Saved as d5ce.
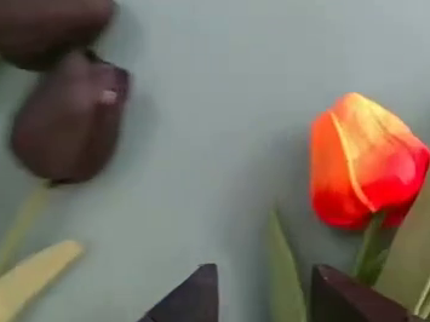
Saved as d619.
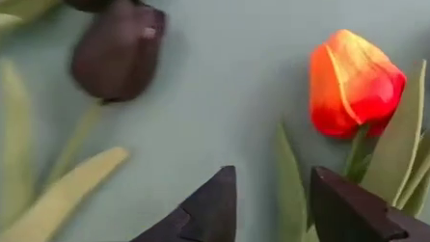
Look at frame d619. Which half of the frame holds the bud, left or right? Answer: left
